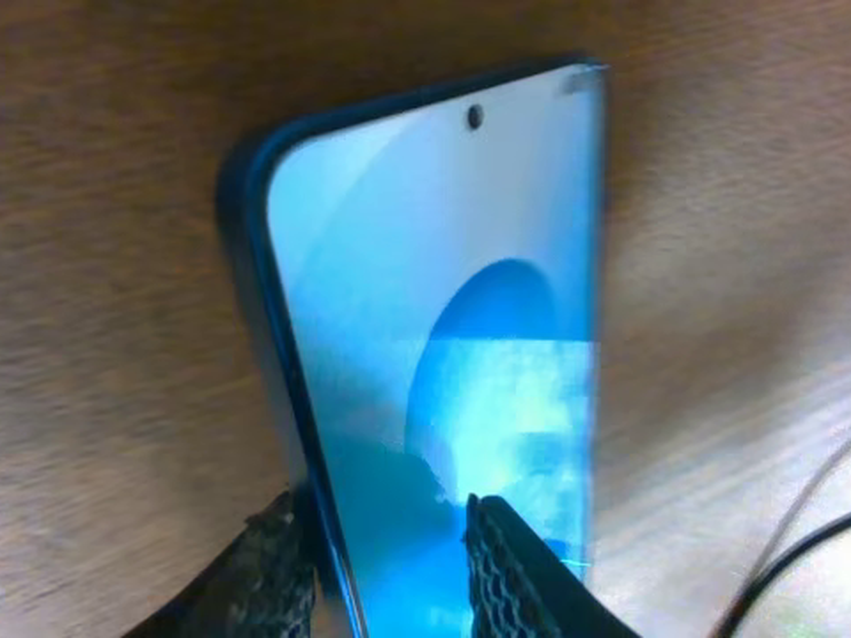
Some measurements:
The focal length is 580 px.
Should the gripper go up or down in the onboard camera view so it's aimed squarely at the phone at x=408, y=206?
up
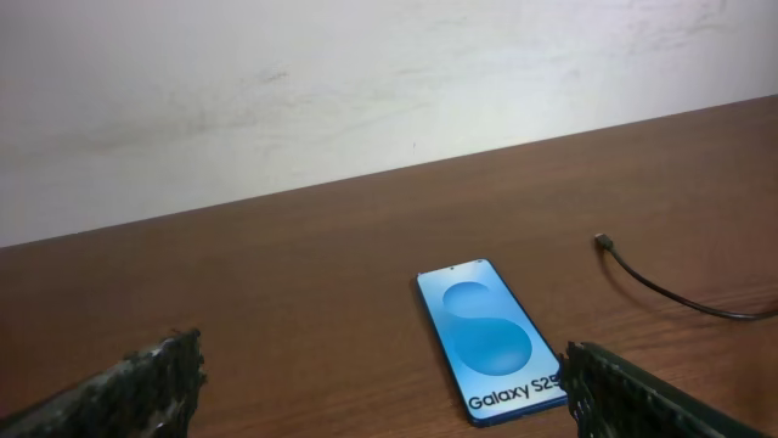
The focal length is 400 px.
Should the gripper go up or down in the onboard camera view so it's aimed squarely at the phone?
down
